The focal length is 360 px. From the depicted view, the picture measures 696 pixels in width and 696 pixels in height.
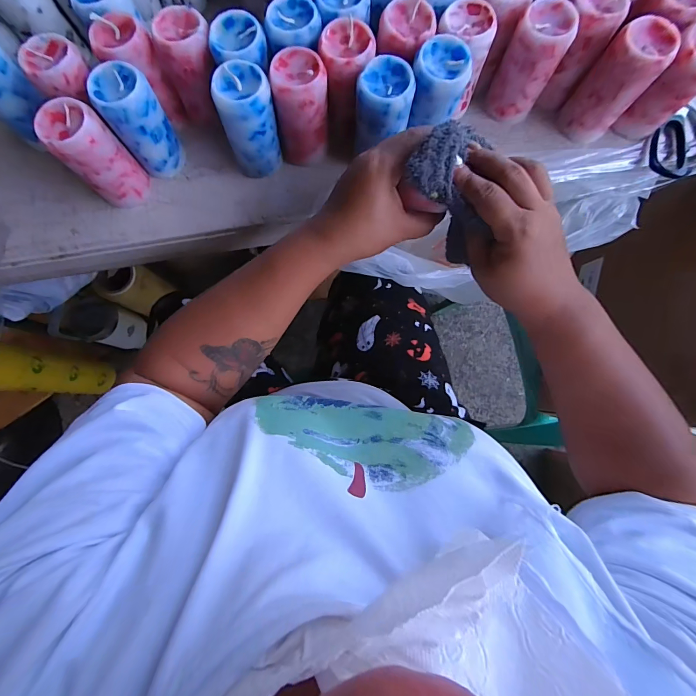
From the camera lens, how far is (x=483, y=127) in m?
0.41

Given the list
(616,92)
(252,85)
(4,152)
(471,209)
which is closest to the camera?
(471,209)

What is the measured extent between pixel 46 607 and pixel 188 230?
13.18 inches

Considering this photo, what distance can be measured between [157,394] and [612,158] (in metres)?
0.52

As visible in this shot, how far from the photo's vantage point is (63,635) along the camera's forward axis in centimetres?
14.7

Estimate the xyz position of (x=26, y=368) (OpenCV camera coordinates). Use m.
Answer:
(-0.694, 0.044, 0.765)

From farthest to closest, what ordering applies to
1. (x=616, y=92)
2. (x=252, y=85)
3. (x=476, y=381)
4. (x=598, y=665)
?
(x=476, y=381) → (x=616, y=92) → (x=252, y=85) → (x=598, y=665)

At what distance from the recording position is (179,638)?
14.6 centimetres

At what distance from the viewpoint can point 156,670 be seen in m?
0.14

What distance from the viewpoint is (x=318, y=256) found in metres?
0.30

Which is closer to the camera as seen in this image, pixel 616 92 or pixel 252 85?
pixel 252 85

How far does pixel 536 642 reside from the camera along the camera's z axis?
15.3 cm

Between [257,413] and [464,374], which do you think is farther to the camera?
[464,374]

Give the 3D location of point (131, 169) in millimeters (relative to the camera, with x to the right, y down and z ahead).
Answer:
(-216, -178, 349)

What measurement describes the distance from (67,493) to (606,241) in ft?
1.85

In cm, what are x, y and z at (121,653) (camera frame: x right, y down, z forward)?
(-9.0, 12.1, 14.5)

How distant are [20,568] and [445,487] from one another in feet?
0.73

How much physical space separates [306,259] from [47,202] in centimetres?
30.8

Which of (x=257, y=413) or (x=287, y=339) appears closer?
(x=257, y=413)

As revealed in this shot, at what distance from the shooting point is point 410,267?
476 mm

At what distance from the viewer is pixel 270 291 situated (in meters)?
0.30

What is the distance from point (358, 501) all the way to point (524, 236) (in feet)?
0.70

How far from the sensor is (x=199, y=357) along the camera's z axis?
0.30 meters
